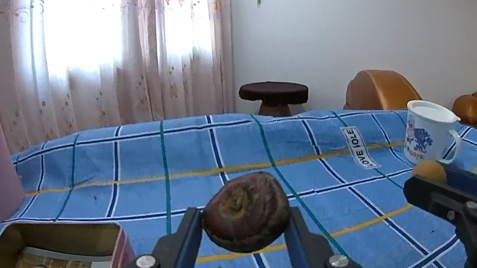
Splitting the picture with one vertical line so the dark brown round fruit at 248,213 and the white mug at 430,123 land on different sides, which side gets the white mug at 430,123: right or left?
right
If a tool must reach the dark brown round fruit at 248,213 from the side not facing the white mug at 430,123, is that right or left, from the camera's view?
left
Rebuilding this photo as paper cutout layers, should the white mug at 430,123 be placed behind the dark stool at 275,95?
no
